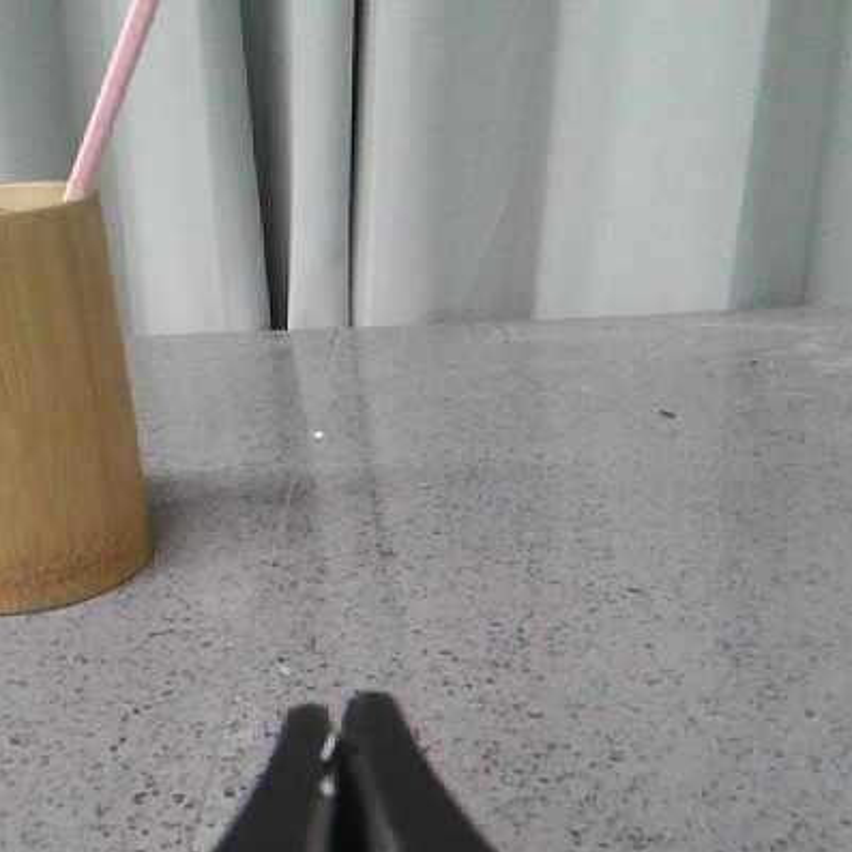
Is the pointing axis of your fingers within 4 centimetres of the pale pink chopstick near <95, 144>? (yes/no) No.
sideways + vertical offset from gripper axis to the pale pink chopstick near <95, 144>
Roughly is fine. Shift 8 centimetres left and 6 centimetres up.
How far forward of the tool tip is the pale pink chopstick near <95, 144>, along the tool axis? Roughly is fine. Looks like 25 centimetres.
